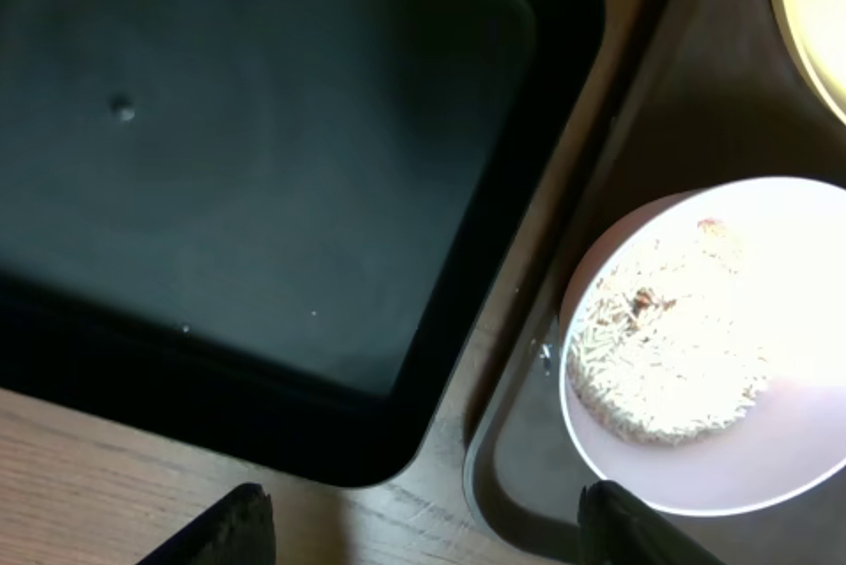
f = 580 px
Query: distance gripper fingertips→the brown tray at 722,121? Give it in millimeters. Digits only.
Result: 186
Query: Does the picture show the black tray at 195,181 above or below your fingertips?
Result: Above.
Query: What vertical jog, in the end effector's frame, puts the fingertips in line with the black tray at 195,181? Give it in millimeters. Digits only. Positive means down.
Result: -23
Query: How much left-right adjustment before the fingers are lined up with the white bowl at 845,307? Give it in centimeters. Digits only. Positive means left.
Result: -15.5
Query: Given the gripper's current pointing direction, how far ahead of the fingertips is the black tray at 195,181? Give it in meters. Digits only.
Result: 0.135
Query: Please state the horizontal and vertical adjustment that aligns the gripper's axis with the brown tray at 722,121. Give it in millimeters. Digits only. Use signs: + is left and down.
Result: [-109, -43]
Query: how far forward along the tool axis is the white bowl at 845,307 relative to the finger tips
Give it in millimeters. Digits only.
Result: 116
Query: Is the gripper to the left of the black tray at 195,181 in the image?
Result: No.
